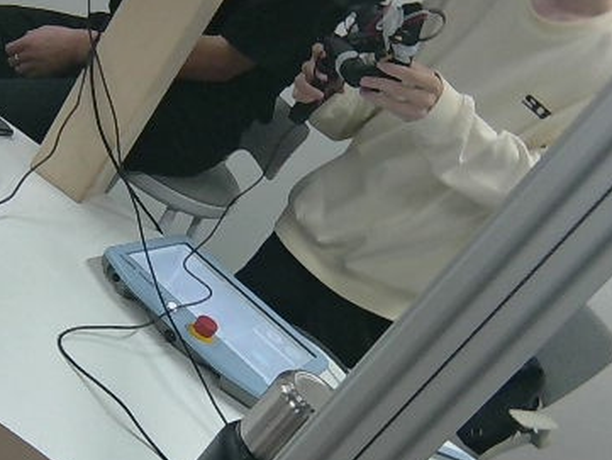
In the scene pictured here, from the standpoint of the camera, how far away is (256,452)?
51.1 cm

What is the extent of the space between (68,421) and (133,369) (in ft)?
0.393

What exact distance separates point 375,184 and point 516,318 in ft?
2.907

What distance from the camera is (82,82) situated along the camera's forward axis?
3.202 ft

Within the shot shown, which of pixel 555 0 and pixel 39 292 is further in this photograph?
pixel 555 0

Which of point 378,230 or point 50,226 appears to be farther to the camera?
point 378,230

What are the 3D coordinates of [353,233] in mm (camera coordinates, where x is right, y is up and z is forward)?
(76, -6, 1299)

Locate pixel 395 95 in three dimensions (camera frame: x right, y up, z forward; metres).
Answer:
(0.113, 0.171, 1.045)

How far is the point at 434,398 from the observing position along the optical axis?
43.1cm

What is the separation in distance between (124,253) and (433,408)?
560mm

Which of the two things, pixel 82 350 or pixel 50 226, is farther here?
pixel 50 226

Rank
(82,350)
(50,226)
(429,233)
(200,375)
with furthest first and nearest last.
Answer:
(429,233), (50,226), (200,375), (82,350)

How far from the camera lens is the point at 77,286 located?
0.849 m

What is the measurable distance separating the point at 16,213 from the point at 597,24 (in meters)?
0.818

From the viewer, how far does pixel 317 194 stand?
4.473 ft

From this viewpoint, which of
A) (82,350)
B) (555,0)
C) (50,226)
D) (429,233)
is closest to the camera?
(82,350)

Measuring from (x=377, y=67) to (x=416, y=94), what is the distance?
70mm

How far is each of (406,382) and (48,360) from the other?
420 mm

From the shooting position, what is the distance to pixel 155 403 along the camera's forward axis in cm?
76.3

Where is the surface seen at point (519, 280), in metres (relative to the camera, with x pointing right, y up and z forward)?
(0.104, -0.026, 0.402)

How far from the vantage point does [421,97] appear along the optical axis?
1053 millimetres

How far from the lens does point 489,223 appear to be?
40.8 centimetres

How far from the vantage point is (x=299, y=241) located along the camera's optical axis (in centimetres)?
136.0
